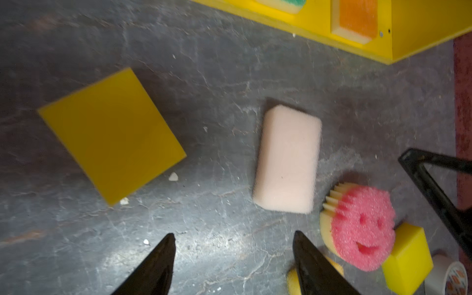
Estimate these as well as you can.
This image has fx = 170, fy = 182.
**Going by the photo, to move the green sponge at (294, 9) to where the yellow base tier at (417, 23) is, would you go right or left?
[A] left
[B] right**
B

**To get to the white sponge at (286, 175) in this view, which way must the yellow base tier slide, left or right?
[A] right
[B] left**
B

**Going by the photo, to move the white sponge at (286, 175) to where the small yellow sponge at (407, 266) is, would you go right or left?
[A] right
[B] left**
A

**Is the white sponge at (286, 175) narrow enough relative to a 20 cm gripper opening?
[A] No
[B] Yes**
B

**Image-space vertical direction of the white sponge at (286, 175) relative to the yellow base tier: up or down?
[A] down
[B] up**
A

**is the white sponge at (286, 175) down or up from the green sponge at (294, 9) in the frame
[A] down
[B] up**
A

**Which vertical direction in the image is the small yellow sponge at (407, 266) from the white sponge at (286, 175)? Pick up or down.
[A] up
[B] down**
B

